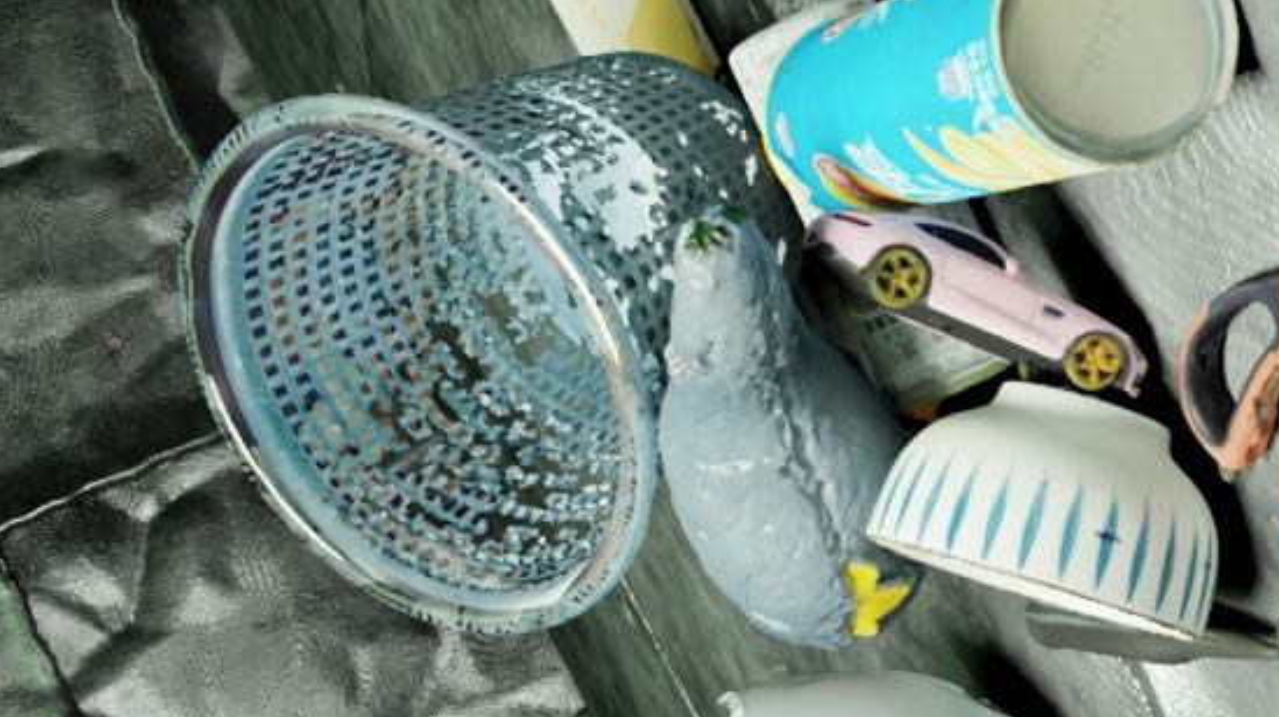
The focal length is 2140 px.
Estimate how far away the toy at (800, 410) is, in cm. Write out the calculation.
Opposite edges: (673, 252), (896, 612)
True size ~ 15.9 cm
Apparent size = sqrt((896 - 673)**2 + (612 - 252)**2) = 423 px
Distance = focal length * true size / apparent size = 2140 * 15.9 / 423 = 80.4 cm
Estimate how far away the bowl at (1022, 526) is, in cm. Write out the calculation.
Opposite edges: (890, 469), (1217, 578)
True size ~ 11.5 cm
Apparent size = sqrt((1217 - 890)**2 + (578 - 469)**2) = 345 px
Distance = focal length * true size / apparent size = 2140 * 11.5 / 345 = 71.3 cm
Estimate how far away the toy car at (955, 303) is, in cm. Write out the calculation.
Opposite edges: (805, 233), (1145, 358)
True size ~ 11.9 cm
Apparent size = sqrt((1145 - 805)**2 + (358 - 233)**2) = 362 px
Distance = focal length * true size / apparent size = 2140 * 11.9 / 362 = 70.3 cm
